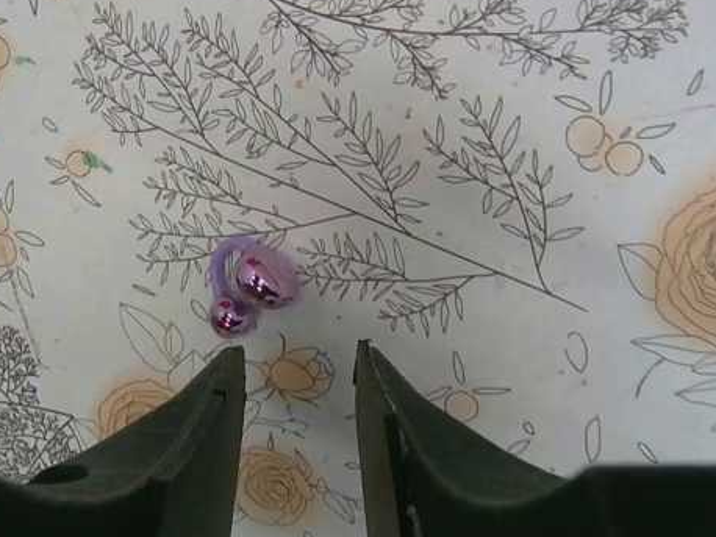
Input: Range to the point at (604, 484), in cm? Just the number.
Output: 3.5
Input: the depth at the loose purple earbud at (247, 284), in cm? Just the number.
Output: 16.1
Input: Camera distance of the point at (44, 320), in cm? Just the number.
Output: 19.0
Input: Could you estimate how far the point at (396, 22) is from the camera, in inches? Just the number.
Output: 6.2
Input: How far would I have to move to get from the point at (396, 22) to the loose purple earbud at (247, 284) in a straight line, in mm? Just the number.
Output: 77
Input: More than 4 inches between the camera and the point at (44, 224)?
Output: yes
